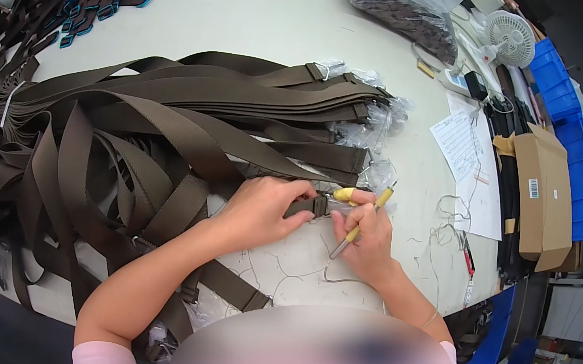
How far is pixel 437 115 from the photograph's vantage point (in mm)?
491

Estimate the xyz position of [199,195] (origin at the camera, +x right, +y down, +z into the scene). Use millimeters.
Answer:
(-111, 16, 281)

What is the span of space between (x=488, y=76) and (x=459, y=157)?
1.624ft

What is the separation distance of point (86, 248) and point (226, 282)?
22.9 cm

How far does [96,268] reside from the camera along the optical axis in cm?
25.8

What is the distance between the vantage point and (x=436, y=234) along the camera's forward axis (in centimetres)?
41.0

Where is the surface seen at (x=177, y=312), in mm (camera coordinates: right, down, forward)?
(-148, 170, 258)

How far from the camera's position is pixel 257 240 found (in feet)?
0.886

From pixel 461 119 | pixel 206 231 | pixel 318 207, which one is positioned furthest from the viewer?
pixel 461 119

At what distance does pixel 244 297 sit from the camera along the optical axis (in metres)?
0.304

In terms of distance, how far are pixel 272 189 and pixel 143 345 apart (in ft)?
0.937

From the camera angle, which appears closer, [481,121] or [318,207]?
[318,207]

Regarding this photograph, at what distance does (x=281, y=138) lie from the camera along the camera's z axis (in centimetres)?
36.6

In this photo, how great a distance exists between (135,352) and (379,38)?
2.608 ft

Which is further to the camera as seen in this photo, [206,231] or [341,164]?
[341,164]

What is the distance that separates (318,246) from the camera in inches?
13.77

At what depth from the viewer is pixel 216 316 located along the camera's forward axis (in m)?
0.279

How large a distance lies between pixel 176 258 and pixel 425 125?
0.530 metres

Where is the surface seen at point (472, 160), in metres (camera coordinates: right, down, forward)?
(0.464, -0.063, 0.492)

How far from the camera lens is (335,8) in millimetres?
489

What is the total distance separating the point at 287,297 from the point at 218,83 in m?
0.328

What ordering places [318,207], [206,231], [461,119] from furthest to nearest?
[461,119] > [318,207] > [206,231]
